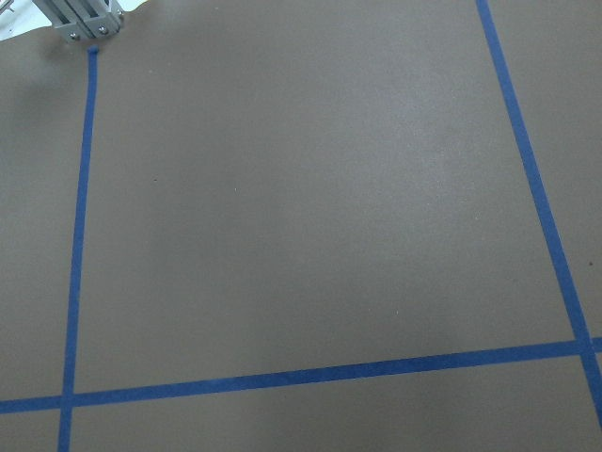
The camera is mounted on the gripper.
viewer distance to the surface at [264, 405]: 324 millimetres
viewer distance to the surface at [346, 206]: 366 millimetres
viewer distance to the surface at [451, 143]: 369 millimetres
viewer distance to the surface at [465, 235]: 342 millimetres
